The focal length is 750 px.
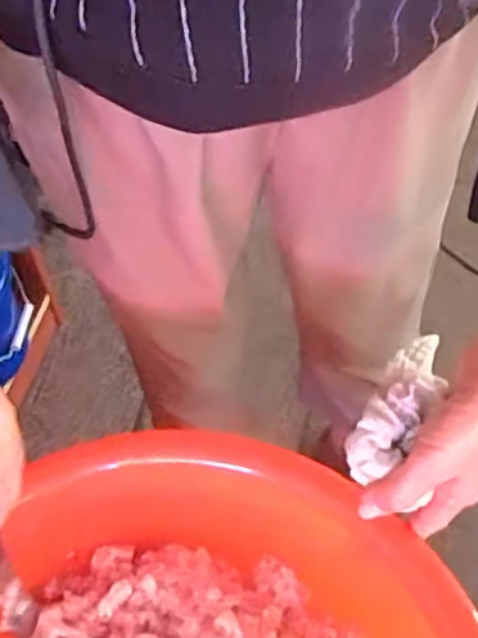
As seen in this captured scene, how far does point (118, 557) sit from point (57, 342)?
650 millimetres

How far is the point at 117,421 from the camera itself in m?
1.125

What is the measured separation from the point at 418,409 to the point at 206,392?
31.4 centimetres

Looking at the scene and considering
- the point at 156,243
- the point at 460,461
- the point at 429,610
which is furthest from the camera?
the point at 156,243

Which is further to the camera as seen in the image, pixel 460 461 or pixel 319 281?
pixel 319 281

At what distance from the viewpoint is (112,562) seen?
551mm

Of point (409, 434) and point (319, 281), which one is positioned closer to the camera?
point (409, 434)

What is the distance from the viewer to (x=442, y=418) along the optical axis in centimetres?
40.7

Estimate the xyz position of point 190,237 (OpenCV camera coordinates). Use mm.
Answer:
(-34, -55, 514)

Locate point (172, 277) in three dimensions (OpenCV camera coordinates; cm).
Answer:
(-5.0, -3.1, 56.3)

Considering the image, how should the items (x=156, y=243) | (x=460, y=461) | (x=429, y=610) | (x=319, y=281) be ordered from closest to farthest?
(x=460, y=461) → (x=429, y=610) → (x=156, y=243) → (x=319, y=281)

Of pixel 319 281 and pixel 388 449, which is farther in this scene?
pixel 319 281

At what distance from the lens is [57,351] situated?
1153 millimetres

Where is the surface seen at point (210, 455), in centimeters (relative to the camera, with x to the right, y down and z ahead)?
(-2.0, 9.4, 51.1)

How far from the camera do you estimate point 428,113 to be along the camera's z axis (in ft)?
1.644

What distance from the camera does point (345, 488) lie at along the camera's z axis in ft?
1.606

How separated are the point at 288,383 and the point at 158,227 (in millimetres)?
670

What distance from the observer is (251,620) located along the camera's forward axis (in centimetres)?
51.4

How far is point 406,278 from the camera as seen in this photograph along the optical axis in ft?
2.128

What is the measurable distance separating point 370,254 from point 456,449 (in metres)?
0.226

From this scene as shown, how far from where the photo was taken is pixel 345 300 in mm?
647

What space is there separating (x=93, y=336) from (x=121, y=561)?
66.8 cm

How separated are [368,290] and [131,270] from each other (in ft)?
0.668
